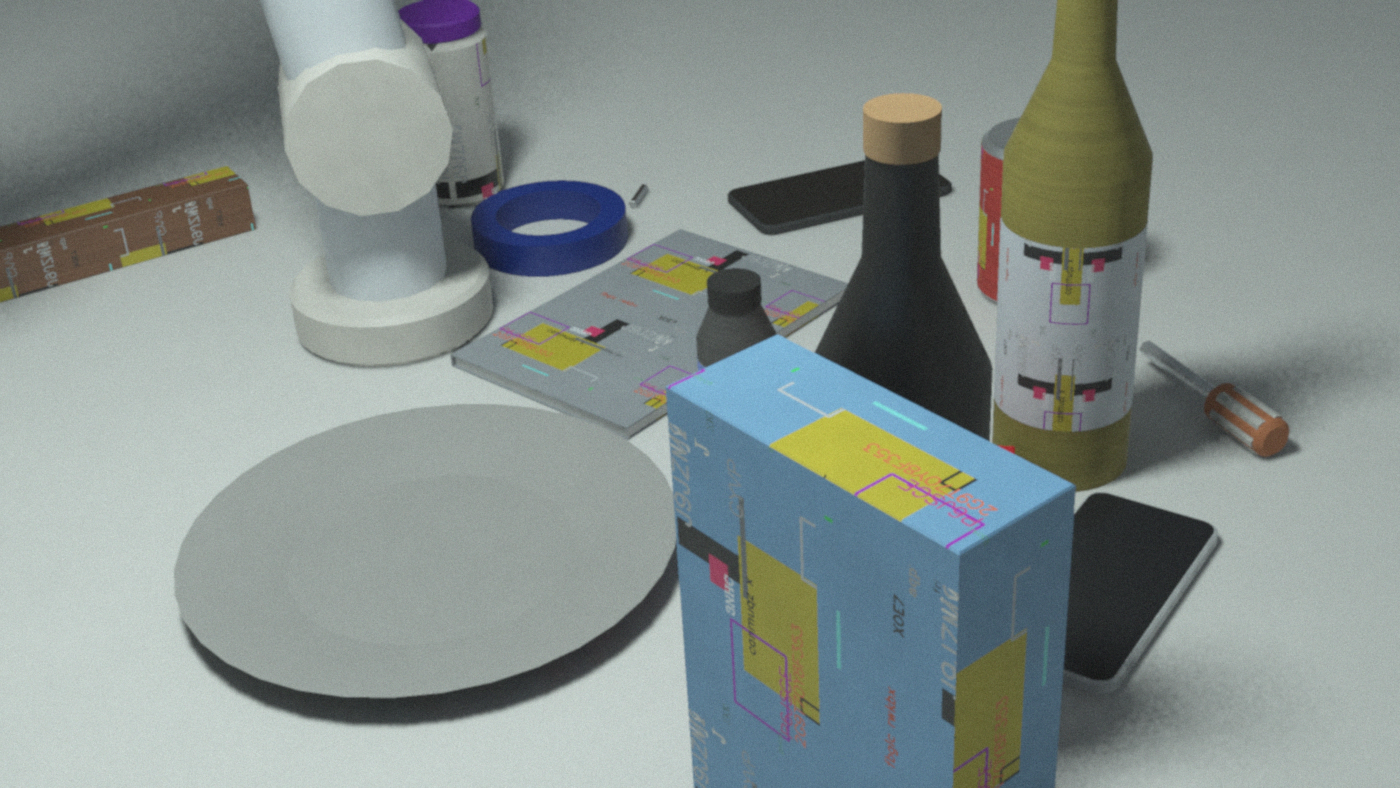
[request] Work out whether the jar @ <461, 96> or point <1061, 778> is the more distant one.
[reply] the jar @ <461, 96>
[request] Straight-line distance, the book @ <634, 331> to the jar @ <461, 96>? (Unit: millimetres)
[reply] 270mm
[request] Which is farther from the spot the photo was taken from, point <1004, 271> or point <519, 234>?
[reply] point <519, 234>
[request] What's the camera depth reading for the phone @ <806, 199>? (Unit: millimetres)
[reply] 1308mm
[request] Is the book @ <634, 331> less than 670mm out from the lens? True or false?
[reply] false
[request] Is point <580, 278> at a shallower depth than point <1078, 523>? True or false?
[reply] false
